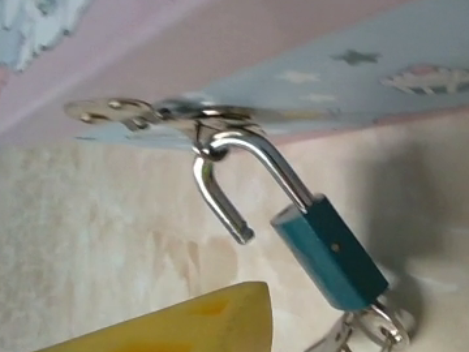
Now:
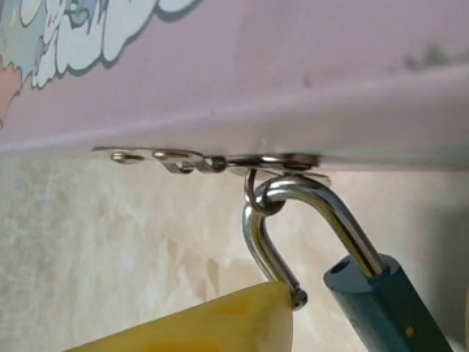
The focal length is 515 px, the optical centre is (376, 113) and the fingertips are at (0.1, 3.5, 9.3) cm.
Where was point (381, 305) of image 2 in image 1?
[309, 227]
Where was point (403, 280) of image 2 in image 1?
[328, 207]
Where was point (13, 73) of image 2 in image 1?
[0, 69]
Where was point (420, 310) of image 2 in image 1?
[343, 230]
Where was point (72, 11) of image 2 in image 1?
[42, 4]
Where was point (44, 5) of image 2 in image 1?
[22, 7]
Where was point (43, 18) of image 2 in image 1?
[21, 17]
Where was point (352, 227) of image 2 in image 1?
[285, 168]
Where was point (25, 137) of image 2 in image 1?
[11, 113]
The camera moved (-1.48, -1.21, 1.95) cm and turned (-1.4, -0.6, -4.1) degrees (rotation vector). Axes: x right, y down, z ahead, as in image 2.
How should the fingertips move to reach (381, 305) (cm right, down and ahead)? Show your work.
Same point in image 1: (309, 227)
Lens distortion: small
Without the rotation = (309, 227) rotated by (1.4, 0.6, 4.1) degrees = (307, 209)
Shift in y = 209 - 305 = -96 px
Pixels from centre = 209 - 113 = 96 px
Depth = (focal length * move down - pixels from centre * move ahead) / shift = (515 * (-1.21) - 96 * 1.95) / (-96) = (-623.15 - 187.2) / (-96) = -810.35 / (-96) = 8.4 cm
Right of the camera = (x - centre x) * depth / focal length = (381 - 376) * 8.4 / 515 = 0.1 cm
Down from the camera = (y - centre y) * depth / focal length = (305 - 113) * 8.4 / 515 = 3.1 cm
From the fingertips = (right, down, depth) - fingertips = (0.1, 3.1, 8.4) - (0.1, 3.5, 9.3) = (0.0, -0.4, -0.9) cm
Is that point where the fingertips would close? yes
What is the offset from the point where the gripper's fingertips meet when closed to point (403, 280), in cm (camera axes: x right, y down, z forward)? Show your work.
Same point in image 1: (328, 207)
Lens distortion: small
Without the rotation = (328, 207) rotated by (1.4, 0.6, 4.1) degrees = (328, 191)
Shift in y = 191 - 280 = -89 px
Pixels from centre = 191 - 113 = 78 px
Depth = (focal length * move down - pixels from centre * move ahead) / shift = (515 * (-1.21) - 78 * 1.95) / (-89) = (-623.15 - 152.1) / (-89) = -775.25 / (-89) = 8.7 cm
Right of the camera = (x - centre x) * depth / focal length = (403 - 376) * 8.7 / 515 = 0.5 cm
Down from the camera = (y - centre y) * depth / focal length = (280 - 113) * 8.7 / 515 = 2.8 cm
From the fingertips = (right, down, depth) - fingertips = (0.5, 2.8, 8.7) - (0.1, 3.5, 9.3) = (0.4, -0.7, -0.6) cm
Is that point where the fingertips would close? yes
